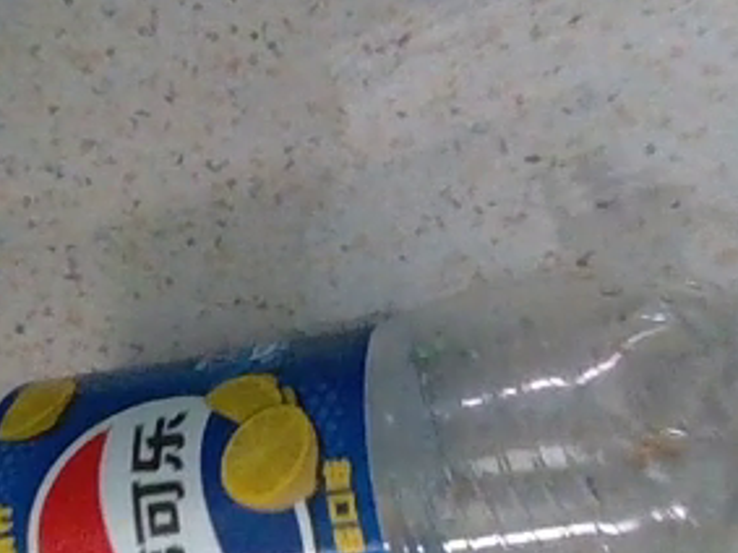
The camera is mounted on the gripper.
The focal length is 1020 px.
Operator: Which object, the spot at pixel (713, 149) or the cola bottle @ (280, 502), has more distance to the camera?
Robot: the spot at pixel (713, 149)
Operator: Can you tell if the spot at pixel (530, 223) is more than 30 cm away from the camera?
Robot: no
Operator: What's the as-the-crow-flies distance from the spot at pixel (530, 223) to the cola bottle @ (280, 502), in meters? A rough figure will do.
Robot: about 0.08 m
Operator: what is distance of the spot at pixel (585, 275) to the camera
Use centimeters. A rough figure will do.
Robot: about 22 cm
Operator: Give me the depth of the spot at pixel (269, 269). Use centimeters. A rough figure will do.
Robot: about 23 cm
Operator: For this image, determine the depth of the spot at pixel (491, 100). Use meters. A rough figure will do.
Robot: about 0.22 m
